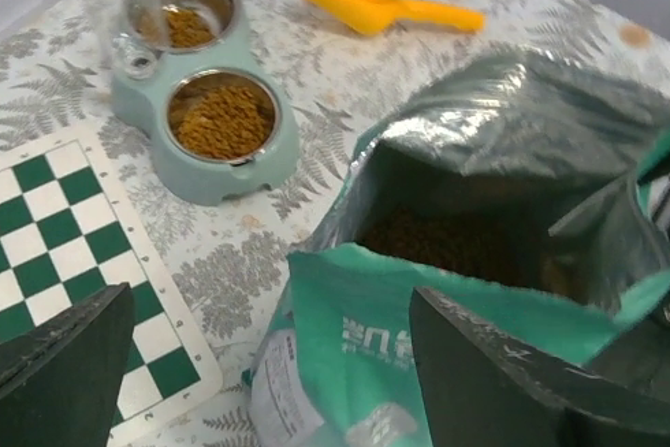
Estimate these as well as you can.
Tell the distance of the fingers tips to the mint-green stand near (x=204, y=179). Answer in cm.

44.7 cm.

